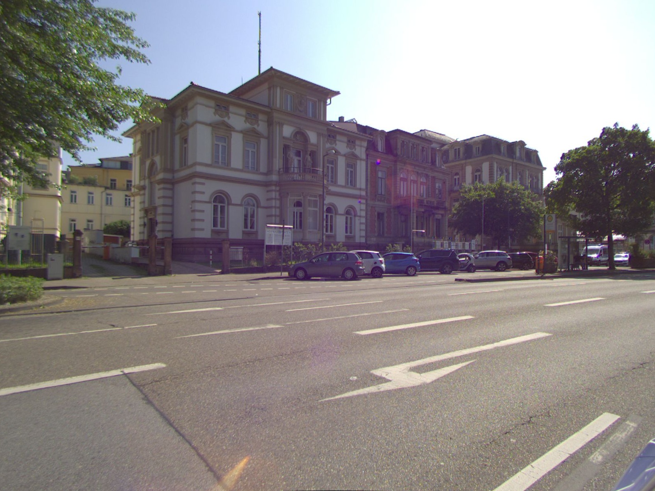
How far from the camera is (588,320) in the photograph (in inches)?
313

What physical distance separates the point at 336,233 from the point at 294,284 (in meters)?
19.5

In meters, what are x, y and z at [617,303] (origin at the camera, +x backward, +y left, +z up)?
(-10.14, -7.35, -1.42)

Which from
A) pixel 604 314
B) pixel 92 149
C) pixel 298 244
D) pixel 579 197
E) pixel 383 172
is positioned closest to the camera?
pixel 604 314

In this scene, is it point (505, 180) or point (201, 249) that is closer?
point (201, 249)

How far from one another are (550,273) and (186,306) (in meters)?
21.3

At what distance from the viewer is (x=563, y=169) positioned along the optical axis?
2959 centimetres

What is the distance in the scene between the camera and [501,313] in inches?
340

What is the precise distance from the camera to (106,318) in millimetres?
8686

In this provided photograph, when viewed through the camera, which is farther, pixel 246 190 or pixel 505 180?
pixel 505 180

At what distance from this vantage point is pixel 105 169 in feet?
236

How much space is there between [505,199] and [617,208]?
1827cm

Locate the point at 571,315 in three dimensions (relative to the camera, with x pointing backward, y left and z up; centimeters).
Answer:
(-844, -512, -141)

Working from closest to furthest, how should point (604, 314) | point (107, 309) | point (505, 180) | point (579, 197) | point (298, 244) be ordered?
point (604, 314) → point (107, 309) → point (298, 244) → point (579, 197) → point (505, 180)

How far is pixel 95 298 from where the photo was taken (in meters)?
12.3

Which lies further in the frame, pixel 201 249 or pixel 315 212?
pixel 315 212

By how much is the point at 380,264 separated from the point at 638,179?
18255 millimetres

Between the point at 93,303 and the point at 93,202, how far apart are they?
55.4 meters

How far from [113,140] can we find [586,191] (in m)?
29.8

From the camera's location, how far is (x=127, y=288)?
635 inches

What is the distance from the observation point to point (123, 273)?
21.5 meters

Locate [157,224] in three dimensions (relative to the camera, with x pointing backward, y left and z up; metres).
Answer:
(-31.71, 13.16, 1.55)

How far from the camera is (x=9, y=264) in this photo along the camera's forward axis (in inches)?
732
